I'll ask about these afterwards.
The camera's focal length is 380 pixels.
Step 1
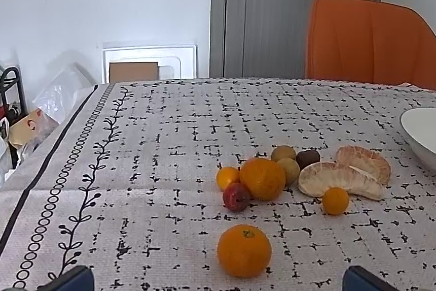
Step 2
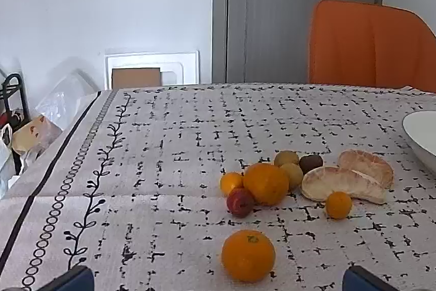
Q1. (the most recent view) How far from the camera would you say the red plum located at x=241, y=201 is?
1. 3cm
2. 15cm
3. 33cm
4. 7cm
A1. 3

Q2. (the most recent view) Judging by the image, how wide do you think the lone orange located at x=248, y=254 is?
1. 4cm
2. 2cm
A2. 1

